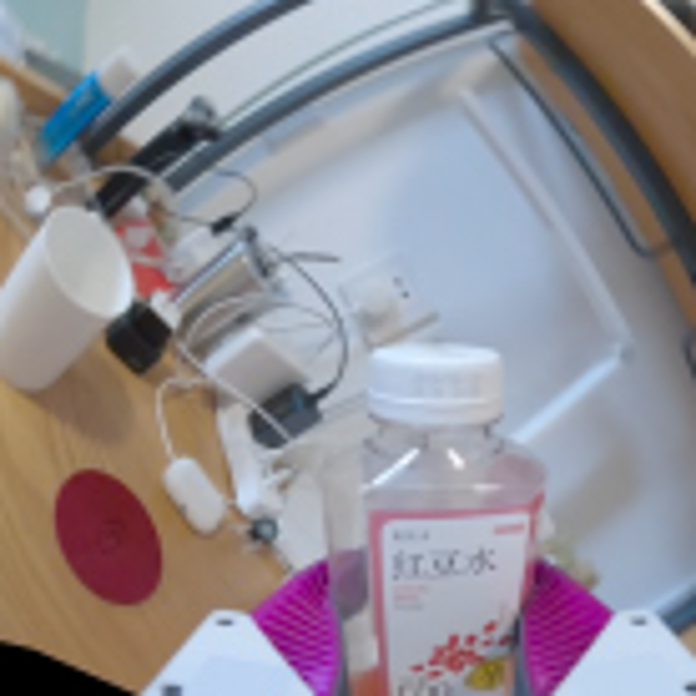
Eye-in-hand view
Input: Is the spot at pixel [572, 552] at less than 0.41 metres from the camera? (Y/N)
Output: Y
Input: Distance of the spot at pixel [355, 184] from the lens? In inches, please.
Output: 19.9 inches
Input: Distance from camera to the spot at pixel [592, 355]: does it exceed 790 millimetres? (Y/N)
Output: N
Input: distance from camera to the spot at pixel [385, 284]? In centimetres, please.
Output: 48.8 centimetres
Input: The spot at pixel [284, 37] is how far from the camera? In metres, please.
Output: 0.543 metres
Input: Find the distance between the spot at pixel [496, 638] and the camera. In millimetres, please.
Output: 93 millimetres
